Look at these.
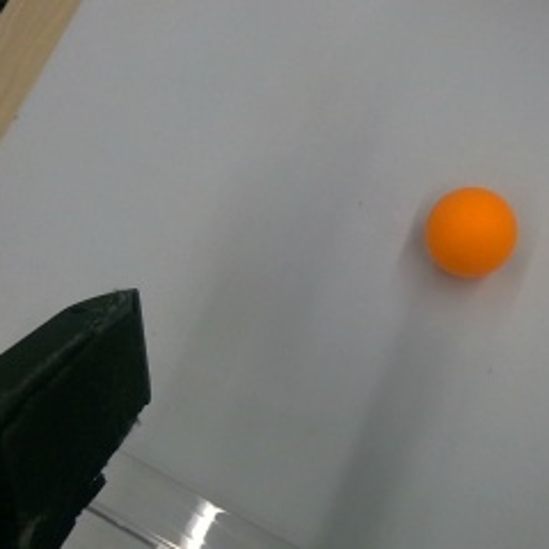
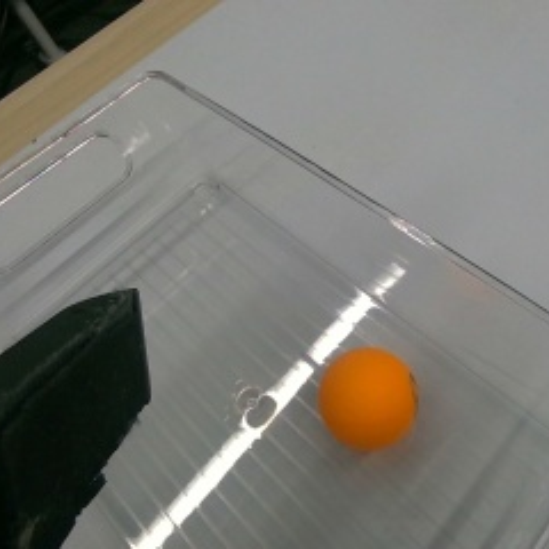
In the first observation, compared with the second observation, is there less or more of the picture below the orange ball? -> more
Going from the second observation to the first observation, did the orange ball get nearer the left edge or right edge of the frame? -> right edge
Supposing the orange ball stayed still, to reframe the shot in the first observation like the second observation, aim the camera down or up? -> up
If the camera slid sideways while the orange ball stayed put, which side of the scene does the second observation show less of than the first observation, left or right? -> left
